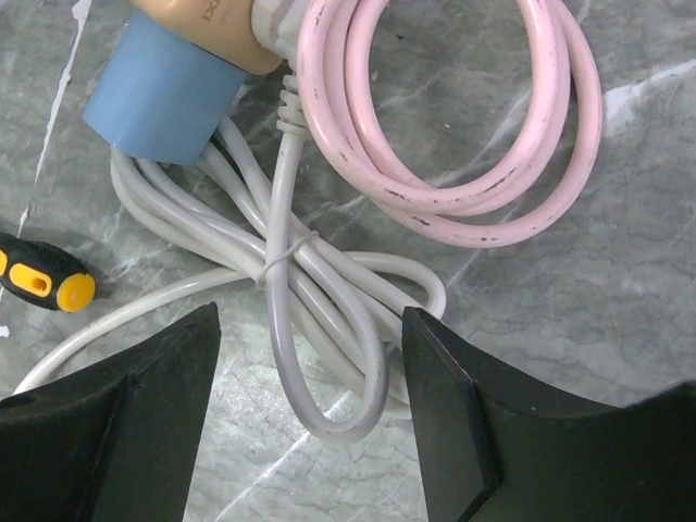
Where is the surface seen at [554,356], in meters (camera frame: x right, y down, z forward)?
(0.071, 0.033, 0.166)

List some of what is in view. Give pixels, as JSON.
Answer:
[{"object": "pink cable", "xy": [469, 119]}, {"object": "white cable coil", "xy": [317, 293]}]

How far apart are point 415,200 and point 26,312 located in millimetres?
203

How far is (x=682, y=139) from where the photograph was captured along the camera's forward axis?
0.158 metres

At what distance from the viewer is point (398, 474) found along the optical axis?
17.8 centimetres

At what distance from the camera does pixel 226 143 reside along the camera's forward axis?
0.601ft

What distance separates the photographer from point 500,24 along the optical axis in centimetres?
17.1

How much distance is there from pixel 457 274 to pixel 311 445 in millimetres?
88

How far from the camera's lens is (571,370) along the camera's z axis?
0.540 ft

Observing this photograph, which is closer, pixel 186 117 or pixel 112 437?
pixel 112 437

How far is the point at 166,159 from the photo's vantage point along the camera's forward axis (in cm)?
16.6

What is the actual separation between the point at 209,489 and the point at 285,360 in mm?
92

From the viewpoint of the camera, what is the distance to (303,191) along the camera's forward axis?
18.9 centimetres

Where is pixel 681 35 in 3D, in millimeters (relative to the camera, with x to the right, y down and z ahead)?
(110, -74, 158)

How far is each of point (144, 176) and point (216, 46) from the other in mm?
68

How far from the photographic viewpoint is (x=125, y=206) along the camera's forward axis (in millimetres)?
190

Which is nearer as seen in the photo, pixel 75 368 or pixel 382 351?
pixel 382 351

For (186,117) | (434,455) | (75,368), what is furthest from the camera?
(75,368)
